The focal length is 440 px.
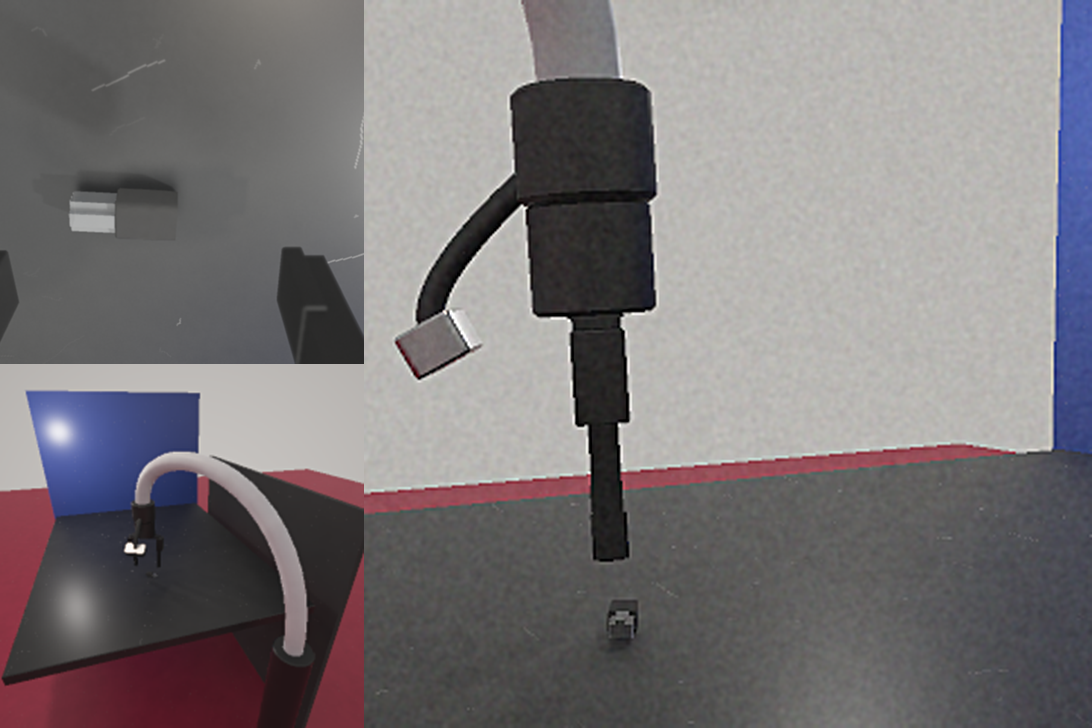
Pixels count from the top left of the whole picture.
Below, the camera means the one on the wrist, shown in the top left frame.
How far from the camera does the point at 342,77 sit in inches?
5.32

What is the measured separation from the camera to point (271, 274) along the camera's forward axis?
173mm

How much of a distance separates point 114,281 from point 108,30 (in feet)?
0.311

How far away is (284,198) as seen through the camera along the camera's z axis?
0.511 feet

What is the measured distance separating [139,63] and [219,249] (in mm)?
75

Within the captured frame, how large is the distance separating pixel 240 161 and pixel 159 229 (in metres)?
0.036

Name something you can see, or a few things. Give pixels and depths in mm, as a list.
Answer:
- plug (126, 213): 143 mm

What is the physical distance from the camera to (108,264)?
0.169 meters

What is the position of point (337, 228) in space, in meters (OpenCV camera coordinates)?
(0.057, 0.017, 0.163)

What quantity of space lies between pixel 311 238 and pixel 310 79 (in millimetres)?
61

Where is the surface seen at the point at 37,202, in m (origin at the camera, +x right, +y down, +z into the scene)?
(-0.051, 0.007, 0.155)

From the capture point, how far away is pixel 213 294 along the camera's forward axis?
0.177m

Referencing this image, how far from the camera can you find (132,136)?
14.3 cm

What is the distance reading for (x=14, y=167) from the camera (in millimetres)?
148

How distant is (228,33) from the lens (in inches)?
5.04
